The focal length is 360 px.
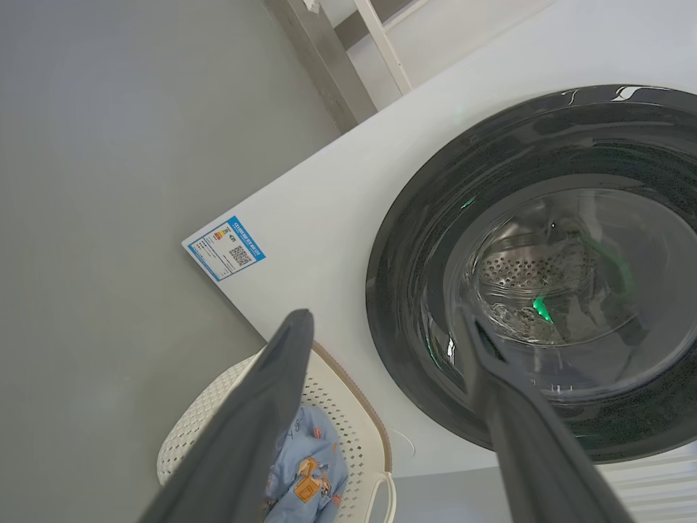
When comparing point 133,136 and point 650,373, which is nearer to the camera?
point 650,373

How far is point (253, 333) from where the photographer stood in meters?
0.59

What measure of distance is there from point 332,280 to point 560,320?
1.015 ft

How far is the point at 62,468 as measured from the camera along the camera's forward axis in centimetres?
36.5

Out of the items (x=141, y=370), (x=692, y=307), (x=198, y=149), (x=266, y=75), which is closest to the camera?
(x=692, y=307)

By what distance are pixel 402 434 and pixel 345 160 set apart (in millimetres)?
470

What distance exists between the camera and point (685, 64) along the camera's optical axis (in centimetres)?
24.7

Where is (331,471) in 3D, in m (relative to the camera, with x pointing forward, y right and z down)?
(0.522, -0.024, 0.301)

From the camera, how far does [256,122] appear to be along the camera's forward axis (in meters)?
0.76

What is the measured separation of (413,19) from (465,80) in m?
0.75

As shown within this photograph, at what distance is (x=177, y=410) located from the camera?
46.6 centimetres

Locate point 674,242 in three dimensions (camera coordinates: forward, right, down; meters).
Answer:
(0.325, 0.334, -0.019)

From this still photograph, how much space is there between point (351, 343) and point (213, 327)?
199 mm

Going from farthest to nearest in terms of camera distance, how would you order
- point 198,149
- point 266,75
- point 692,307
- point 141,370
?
1. point 266,75
2. point 198,149
3. point 141,370
4. point 692,307

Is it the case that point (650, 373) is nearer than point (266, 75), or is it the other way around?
point (650, 373)

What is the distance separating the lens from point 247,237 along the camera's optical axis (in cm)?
47.7

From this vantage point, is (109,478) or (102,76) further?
(102,76)

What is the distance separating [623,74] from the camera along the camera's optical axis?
0.871ft

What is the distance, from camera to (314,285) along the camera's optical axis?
0.48 m

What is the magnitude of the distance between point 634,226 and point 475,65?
9.38 inches

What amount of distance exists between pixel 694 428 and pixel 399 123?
1.602 feet

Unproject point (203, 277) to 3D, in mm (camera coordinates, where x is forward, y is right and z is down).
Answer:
(559, -213, 25)

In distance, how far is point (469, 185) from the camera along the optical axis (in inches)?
13.16
